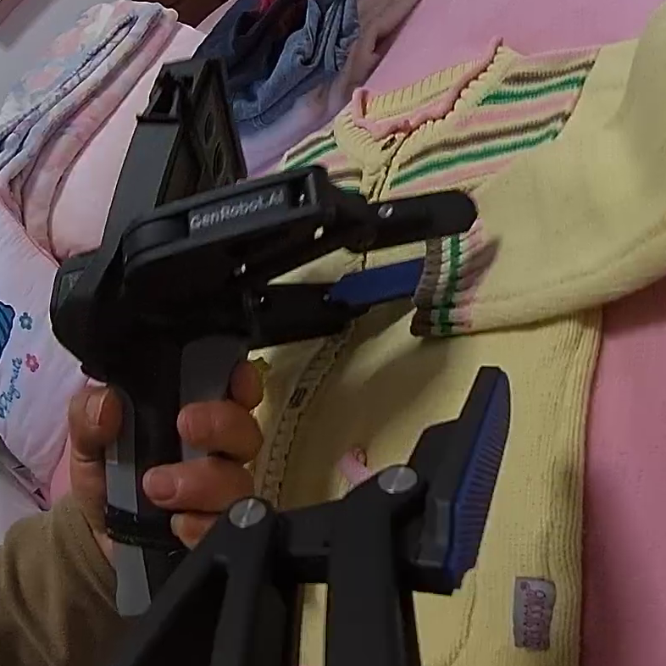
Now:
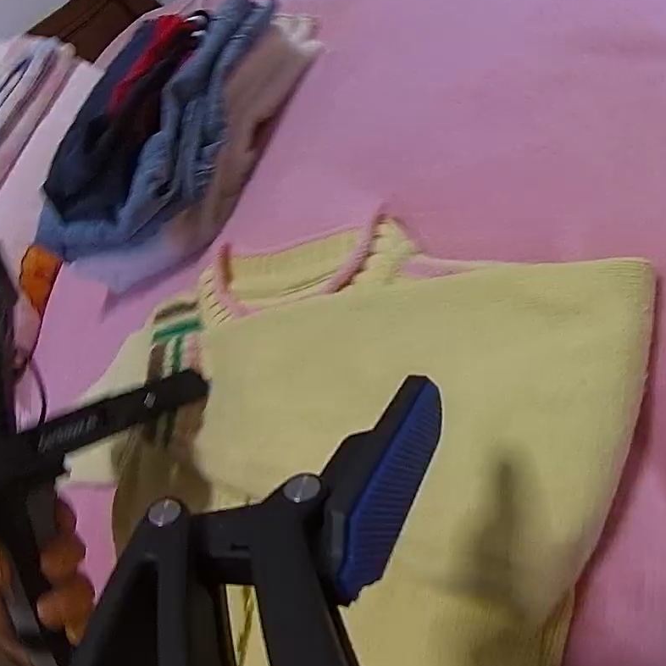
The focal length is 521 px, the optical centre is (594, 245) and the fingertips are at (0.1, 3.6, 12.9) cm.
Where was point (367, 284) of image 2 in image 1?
[478, 94]
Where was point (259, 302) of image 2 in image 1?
[392, 118]
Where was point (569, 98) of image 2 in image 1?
out of view
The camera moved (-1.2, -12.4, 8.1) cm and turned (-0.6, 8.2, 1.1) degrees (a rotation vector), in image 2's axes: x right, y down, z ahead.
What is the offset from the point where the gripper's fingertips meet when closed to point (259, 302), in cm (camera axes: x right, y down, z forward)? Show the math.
Same point in image 1: (392, 118)
Lens distortion: too large to triangulate
Depth ≈ 24.2 cm
Right of the camera ≈ -18.4 cm
Down from the camera ≈ 3.1 cm
From the fingertips = (right, down, depth) - fingertips = (-18.4, 3.1, 24.2) - (0.1, 3.6, 12.9) = (-18.5, -0.5, 11.3) cm
Would closing now pinch that exact spot? no
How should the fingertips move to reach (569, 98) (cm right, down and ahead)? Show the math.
Same point in image 1: out of view, so can't triangulate
Depth ≈ 24.3 cm
Right of the camera ≈ -1.2 cm
Down from the camera ≈ -7.1 cm
From the fingertips = (right, down, depth) - fingertips = (-1.2, -7.1, 24.3) - (0.1, 3.6, 12.9) = (-1.3, -10.7, 11.4) cm
Would closing now pinch that exact spot? no
